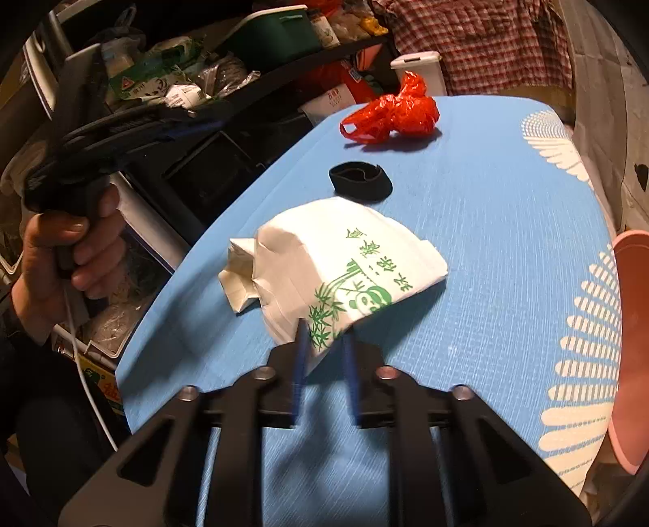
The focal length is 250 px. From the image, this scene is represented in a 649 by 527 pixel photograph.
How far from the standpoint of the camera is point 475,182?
0.192m

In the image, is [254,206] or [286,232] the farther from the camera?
[254,206]

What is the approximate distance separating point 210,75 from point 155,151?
218mm

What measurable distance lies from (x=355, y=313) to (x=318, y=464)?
93 mm

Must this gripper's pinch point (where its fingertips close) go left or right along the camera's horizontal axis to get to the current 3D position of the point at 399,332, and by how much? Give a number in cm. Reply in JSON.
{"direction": "right", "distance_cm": 4.5}

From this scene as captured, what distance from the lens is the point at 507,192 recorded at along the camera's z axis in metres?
0.168

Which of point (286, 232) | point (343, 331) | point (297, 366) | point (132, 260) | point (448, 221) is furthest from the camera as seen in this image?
point (132, 260)

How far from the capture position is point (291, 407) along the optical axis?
0.067 m

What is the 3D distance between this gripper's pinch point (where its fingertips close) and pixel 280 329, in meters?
0.033

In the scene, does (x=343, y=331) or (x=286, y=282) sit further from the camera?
(x=286, y=282)

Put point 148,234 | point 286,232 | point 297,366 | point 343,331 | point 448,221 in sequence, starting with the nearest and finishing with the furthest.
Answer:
point 297,366, point 343,331, point 286,232, point 448,221, point 148,234

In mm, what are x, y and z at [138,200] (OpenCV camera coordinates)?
(-267, -95, 277)

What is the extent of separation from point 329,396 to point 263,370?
7.2 cm

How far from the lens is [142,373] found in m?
0.214

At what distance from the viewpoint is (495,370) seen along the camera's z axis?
0.337 ft

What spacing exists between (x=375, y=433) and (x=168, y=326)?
0.822 ft

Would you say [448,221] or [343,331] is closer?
[343,331]

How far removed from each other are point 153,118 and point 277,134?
1.768 ft

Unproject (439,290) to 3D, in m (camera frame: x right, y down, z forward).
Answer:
(0.074, 0.016, 0.148)

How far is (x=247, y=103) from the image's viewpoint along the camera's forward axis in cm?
35.8

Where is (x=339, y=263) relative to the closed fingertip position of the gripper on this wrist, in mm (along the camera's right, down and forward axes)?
(6, -38, -7)

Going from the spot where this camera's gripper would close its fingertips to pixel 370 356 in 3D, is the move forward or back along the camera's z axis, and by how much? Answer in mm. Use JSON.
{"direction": "back", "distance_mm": 39}

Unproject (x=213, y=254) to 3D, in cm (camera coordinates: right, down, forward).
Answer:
(-13.9, -1.5, 29.2)

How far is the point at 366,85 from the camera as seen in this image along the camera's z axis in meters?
0.744

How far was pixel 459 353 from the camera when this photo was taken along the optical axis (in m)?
0.119

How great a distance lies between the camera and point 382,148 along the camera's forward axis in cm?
29.3

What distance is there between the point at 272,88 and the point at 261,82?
1.13 inches
